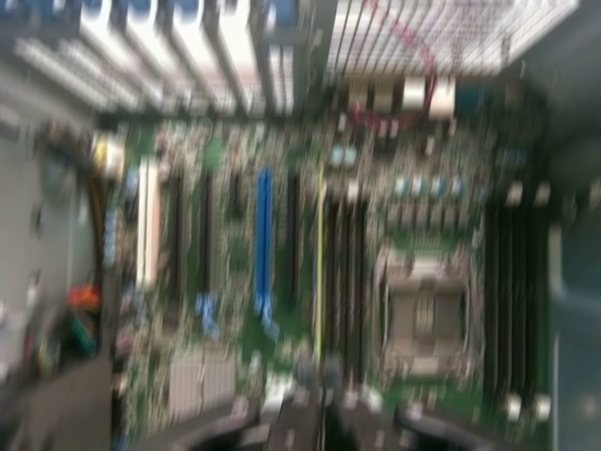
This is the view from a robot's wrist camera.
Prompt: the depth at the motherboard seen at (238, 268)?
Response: 27 cm

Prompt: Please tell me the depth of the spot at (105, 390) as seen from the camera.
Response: 23 cm

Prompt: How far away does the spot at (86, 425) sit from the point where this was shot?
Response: 21 cm

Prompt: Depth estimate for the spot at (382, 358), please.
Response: 26 cm

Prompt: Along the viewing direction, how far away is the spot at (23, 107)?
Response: 19 cm

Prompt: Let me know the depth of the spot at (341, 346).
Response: 26 cm

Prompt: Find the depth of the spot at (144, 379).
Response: 26 cm

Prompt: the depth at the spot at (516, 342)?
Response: 26 cm

